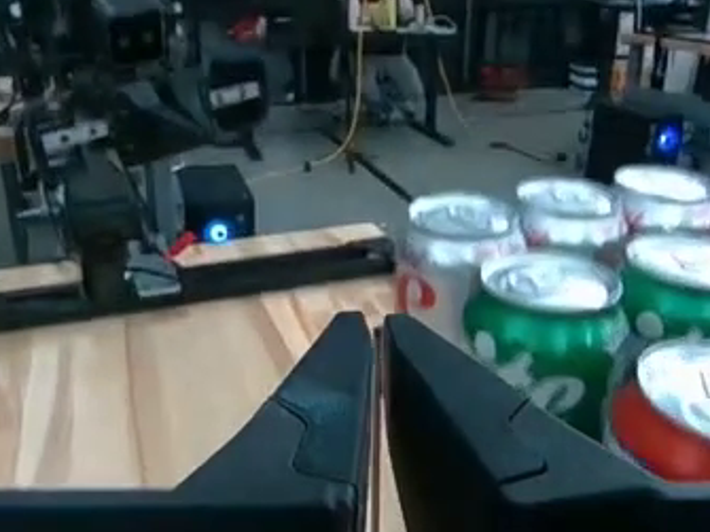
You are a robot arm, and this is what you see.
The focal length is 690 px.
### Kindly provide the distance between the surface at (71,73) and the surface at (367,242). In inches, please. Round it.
Straight line: 22in.

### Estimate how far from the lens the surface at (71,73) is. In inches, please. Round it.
The surface at (71,73) sits about 18in away.

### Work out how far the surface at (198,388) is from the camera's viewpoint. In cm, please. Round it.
Roughly 65cm from the viewpoint.

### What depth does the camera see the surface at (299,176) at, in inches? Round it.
Depth: 143in.

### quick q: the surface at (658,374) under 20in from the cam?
Yes

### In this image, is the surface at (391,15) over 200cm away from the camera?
Yes

